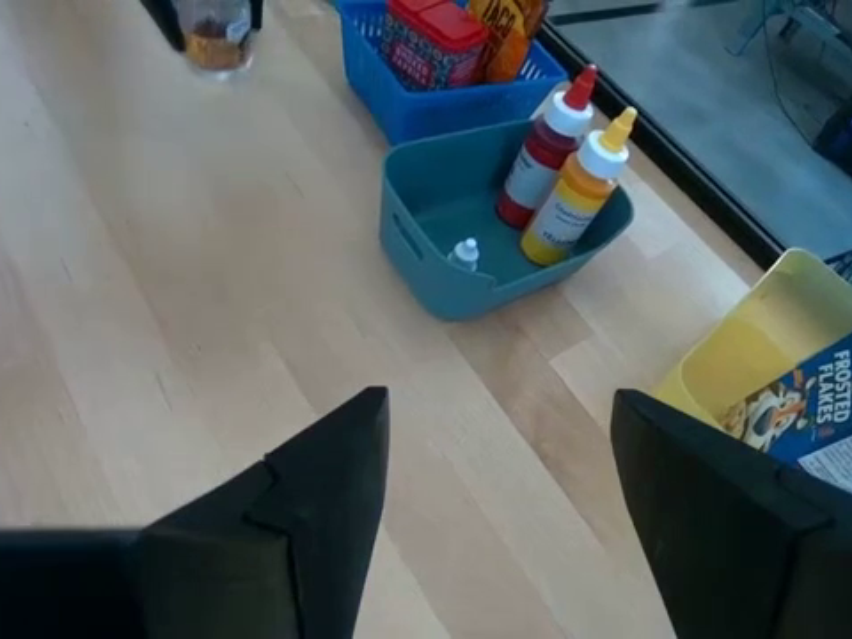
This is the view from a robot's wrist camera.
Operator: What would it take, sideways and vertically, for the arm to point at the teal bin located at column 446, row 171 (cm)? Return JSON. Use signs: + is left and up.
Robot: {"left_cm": 1.7, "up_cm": 1.2}
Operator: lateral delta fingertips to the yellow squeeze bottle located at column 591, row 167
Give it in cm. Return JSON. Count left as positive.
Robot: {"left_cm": -6.9}
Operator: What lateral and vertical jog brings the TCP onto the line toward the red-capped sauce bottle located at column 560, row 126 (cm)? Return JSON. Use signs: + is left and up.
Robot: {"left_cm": -5.3, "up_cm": 4.0}
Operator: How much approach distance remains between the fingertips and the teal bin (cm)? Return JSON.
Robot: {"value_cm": 29.3}
